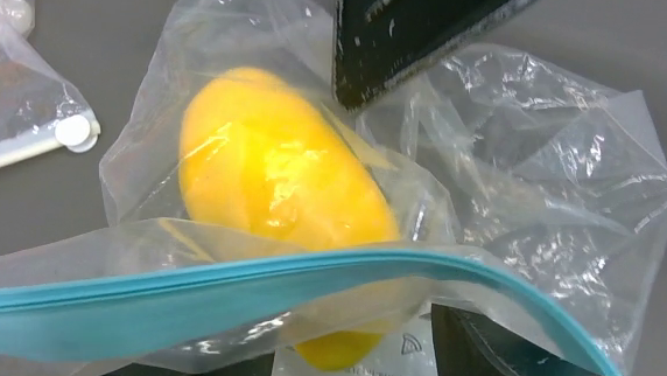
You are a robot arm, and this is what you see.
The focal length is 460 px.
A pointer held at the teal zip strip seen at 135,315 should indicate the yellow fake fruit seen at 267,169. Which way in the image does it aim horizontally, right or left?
right
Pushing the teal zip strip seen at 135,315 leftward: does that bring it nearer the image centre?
no
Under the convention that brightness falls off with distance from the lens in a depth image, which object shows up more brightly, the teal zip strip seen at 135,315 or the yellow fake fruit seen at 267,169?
the teal zip strip
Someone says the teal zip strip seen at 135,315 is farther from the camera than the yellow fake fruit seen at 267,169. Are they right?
no
